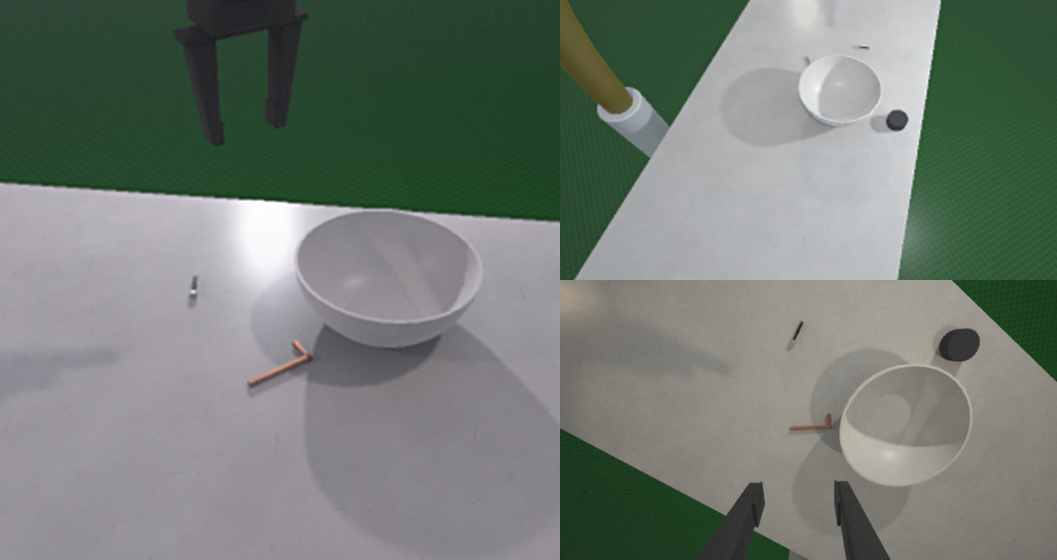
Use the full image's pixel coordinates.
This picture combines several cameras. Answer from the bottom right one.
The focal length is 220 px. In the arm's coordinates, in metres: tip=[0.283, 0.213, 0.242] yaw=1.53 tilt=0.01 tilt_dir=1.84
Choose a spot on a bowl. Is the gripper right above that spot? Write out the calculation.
Bowl: pixel (906, 424)
Spot straight below the gripper: (805, 402)
Error right in the picture ≈ 0.158 m
Error up in the picture ≈ -0.040 m
Picture right, in the arm's axes = (cos(yaw), sin(yaw)) = (cos(1.53), sin(1.53)) = (0.041, 0.999)
Picture up, in the arm's axes = (-sin(yaw), cos(yaw)) = (-0.999, 0.041)
Move = error right · picture right + error up · picture up = 0.158 · (0.041, 0.999) + (-0.040) · (-0.999, 0.041) = (0.046, 0.156) m
Target = tip + move = (0.283, 0.213) + (0.046, 0.156) = (0.329, 0.369) m
Distance to move = √(0.046² + 0.156²) = 0.163 m
Lined up (within 0.02 m)? 0.163 ≥ 0.02, so no
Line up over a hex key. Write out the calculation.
Hex key: pixel (815, 427)
Spot straight below the gripper: (805, 402)
Error right in the picture ≈ 0.016 m
Error up in the picture ≈ -0.038 m
Picture right, in the arm's axes = (cos(yaw), sin(yaw)) = (cos(1.53), sin(1.53)) = (0.041, 0.999)
Picture up, in the arm's axes = (-sin(yaw), cos(yaw)) = (-0.999, 0.041)
Move = error right · picture right + error up · picture up = 0.016 · (0.041, 0.999) + (-0.038) · (-0.999, 0.041) = (0.039, 0.014) m
Target = tip + move = (0.283, 0.213) + (0.039, 0.014) = (0.322, 0.227) m
Distance to move = √(0.039² + 0.014²) = 0.041 m
Lined up before the move (within 0.02 m)? 0.041 ≥ 0.02, so no
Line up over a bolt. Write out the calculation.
Bolt: pixel (797, 333)
Spot straight below the gripper: (805, 402)
Error right in the picture ≈ -0.007 m
Error up in the picture ≈ 0.099 m
Picture right, in the arm's axes = (cos(yaw), sin(yaw)) = (cos(1.53), sin(1.53)) = (0.041, 0.999)
Picture up, in the arm's axes = (-sin(yaw), cos(yaw)) = (-0.999, 0.041)
Move = error right · picture right + error up · picture up = -0.007 · (0.041, 0.999) + 0.099 · (-0.999, 0.041) = (-0.099, -0.003) m
Target = tip + move = (0.283, 0.213) + (-0.099, -0.003) = (0.184, 0.210) m
Distance to move = √((-0.099)² + (-0.003)²) = 0.099 m
Lined up before the move (within 0.02 m)? 0.099 ≥ 0.02, so no
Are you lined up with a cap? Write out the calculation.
Cap: pixel (959, 345)
Spot straight below the gripper: (805, 402)
Error right in the picture ≈ 0.207 m
Error up in the picture ≈ 0.079 m
Picture right, in the arm's axes = (cos(yaw), sin(yaw)) = (cos(1.53), sin(1.53)) = (0.041, 0.999)
Picture up, in the arm's axes = (-sin(yaw), cos(yaw)) = (-0.999, 0.041)
Move = error right · picture right + error up · picture up = 0.207 · (0.041, 0.999) + 0.079 · (-0.999, 0.041) = (-0.070, 0.210) m
Target = tip + move = (0.283, 0.213) + (-0.070, 0.210) = (0.213, 0.423) m
Distance to move = √((-0.070)² + 0.210²) = 0.221 m
Lined up (within 0.02 m)? 0.221 ≥ 0.02, so no
